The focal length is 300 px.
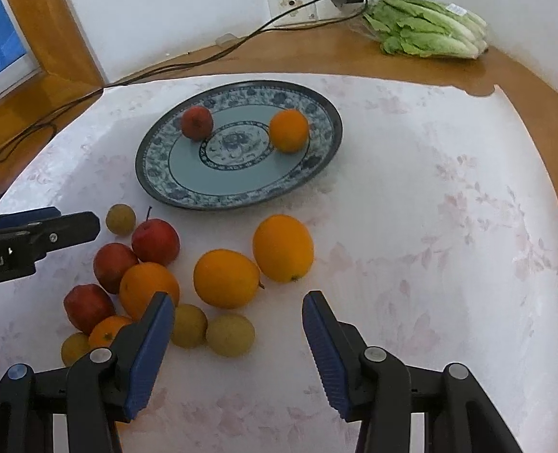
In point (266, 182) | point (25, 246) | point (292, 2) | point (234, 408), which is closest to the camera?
point (25, 246)

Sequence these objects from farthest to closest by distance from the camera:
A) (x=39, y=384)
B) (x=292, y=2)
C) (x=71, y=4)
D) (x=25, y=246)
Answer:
(x=292, y=2) → (x=71, y=4) → (x=25, y=246) → (x=39, y=384)

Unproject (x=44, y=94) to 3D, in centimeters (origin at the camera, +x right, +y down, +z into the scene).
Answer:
(-42.9, -25.1, 38.1)

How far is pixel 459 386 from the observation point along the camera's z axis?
0.063 m

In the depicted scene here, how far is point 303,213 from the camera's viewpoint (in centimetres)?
20.0

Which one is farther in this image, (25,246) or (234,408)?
(234,408)

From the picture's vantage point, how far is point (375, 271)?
16.8cm

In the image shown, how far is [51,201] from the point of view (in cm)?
24.4

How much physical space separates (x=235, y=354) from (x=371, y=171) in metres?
0.159

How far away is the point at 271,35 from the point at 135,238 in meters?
0.449

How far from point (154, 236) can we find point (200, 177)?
0.076 m

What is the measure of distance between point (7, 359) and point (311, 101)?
1.154 ft

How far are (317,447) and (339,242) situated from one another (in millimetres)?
120

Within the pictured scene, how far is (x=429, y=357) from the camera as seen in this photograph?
5.25 inches

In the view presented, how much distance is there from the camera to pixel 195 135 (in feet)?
0.808

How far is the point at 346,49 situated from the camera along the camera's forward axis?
14.86 inches

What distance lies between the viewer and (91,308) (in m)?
0.143

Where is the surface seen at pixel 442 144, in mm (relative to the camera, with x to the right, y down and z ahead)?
(144, -70, 224)

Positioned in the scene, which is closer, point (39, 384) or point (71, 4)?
point (39, 384)

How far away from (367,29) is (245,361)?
1.499 feet

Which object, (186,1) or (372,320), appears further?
(186,1)

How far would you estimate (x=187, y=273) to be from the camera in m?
0.182

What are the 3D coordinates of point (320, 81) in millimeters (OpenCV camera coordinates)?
(52, -168, 314)
